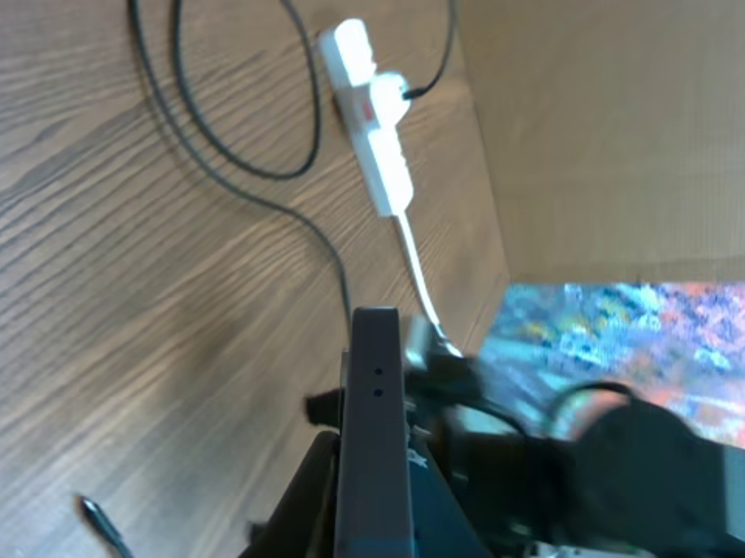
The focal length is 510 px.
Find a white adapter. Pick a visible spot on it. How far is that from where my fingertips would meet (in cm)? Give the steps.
Where the fingertips would meet: at (373, 458), depth ≈ 9.5 cm
White adapter: at (371, 101), depth ≈ 49.2 cm
Forward = object depth - fingertip depth = 49.2 - 9.5 = 39.7 cm
Right of the fingertips ≈ -0.6 cm
Down from the fingertips ≈ -20.8 cm
Distance = √(forward² + right² + down²) = √(39.7² + (-0.6)² + (-20.8)²) = 44.8 cm
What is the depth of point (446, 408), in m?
0.254
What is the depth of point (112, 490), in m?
0.309
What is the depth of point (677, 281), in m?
0.890
